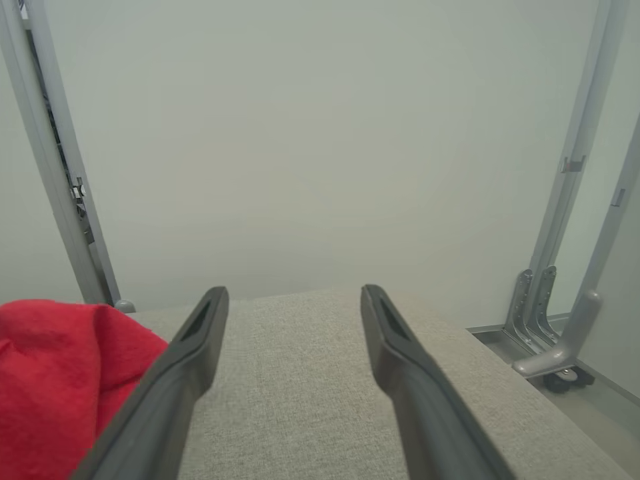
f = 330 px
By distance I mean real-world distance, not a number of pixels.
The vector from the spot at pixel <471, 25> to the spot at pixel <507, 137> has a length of 9 inches.
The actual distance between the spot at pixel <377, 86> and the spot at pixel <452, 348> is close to 19 inches.
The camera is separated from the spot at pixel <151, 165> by 23 inches.
